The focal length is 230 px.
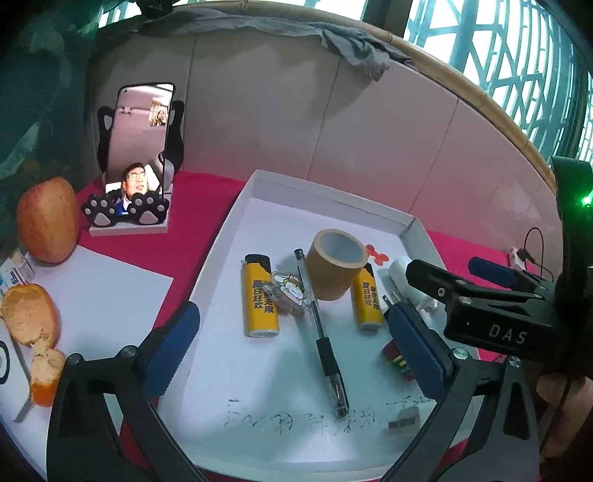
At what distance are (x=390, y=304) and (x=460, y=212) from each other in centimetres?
30.4

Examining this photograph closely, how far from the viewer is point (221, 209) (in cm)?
27.5

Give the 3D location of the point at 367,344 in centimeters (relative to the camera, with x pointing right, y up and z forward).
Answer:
(6.6, -9.0, 18.3)

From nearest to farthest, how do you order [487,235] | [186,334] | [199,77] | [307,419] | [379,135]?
[186,334] → [307,419] → [199,77] → [379,135] → [487,235]

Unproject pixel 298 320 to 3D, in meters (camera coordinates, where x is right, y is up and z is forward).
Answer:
(0.004, -0.065, 0.187)

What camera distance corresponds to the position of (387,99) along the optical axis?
253 mm

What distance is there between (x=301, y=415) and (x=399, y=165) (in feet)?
1.142

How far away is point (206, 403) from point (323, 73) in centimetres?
36.0

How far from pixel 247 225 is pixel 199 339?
14.6 centimetres

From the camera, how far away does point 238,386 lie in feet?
0.437

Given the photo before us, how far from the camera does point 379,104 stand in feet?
0.848

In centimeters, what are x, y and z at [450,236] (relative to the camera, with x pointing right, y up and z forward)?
(33.0, 1.4, 39.9)

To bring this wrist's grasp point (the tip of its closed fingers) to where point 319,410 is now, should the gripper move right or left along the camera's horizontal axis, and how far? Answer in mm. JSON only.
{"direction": "right", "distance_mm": 19}

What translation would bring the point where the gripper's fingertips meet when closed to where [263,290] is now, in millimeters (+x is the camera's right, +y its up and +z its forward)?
(-24, -4, 52)

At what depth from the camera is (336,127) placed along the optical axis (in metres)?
0.285

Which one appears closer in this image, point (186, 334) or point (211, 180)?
point (186, 334)

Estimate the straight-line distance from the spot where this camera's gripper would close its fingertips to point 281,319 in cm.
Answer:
6.2

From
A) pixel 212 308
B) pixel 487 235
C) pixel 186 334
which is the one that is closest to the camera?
pixel 186 334

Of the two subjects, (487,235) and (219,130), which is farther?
(487,235)

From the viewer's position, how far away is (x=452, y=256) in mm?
343

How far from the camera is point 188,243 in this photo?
22.0cm

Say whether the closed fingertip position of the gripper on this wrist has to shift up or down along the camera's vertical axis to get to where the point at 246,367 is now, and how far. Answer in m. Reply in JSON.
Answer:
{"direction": "down", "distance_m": 0.055}

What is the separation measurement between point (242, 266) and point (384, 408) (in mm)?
183

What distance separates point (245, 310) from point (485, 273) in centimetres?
23.0

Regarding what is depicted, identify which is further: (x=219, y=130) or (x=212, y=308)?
(x=219, y=130)

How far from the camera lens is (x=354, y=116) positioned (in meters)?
0.272

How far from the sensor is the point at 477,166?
303 millimetres
